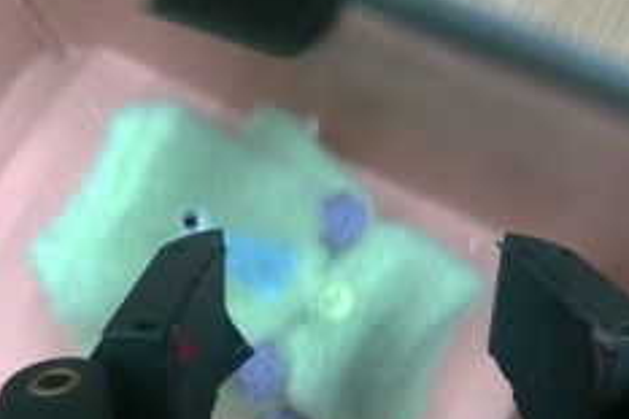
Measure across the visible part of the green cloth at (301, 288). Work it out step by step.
Actual span ≈ 10.9 cm
Endpoints: (84, 184), (437, 353)
Apparent span = √((437 − 84)² + (353 − 184)²) = 391 px
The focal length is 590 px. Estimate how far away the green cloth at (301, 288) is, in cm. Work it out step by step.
Distance from the camera = focal length × actual span ÷ apparent span = 590 × 10.9 ÷ 391 = 16.4 cm
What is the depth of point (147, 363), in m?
0.072
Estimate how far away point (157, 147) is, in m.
0.164
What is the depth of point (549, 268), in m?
0.088
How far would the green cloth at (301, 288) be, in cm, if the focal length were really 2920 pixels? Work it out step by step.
Distance from the camera = focal length × actual span ÷ apparent span = 2920 × 10.9 ÷ 391 = 81.4 cm
